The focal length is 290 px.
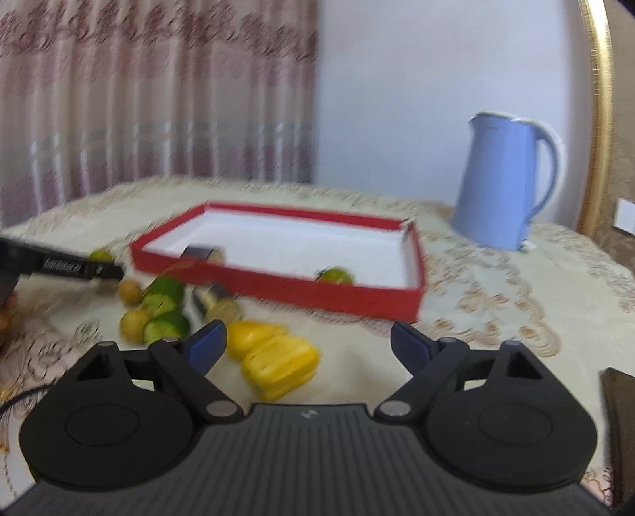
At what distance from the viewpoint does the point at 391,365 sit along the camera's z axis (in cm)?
20.2

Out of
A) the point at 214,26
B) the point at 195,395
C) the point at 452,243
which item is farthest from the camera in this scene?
the point at 214,26

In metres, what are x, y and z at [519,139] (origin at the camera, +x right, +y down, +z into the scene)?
(0.344, -0.181, 0.365)

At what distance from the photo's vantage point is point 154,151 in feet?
3.11

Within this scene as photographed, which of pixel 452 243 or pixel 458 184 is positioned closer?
pixel 452 243

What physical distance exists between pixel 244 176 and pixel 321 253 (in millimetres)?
988

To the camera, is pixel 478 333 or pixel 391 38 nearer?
pixel 478 333

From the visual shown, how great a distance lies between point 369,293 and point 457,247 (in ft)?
0.85

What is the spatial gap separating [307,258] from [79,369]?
304 millimetres

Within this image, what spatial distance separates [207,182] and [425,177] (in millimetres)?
867

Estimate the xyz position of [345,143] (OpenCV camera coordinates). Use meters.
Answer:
(0.176, -0.514, 1.334)

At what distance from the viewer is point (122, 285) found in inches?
9.42

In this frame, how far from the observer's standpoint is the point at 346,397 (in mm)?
174

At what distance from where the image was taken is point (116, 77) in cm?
71.9

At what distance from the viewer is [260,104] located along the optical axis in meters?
1.21

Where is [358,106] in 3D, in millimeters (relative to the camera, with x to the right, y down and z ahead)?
(231, -660, 1227)

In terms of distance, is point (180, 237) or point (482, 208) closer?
point (180, 237)

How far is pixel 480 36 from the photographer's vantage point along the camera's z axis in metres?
0.75

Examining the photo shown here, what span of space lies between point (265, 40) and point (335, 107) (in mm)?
479

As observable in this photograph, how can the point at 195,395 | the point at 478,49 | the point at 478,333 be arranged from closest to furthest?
the point at 195,395 < the point at 478,333 < the point at 478,49

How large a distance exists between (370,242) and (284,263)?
133mm

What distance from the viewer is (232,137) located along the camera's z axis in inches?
44.72

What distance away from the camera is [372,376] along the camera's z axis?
0.19 m
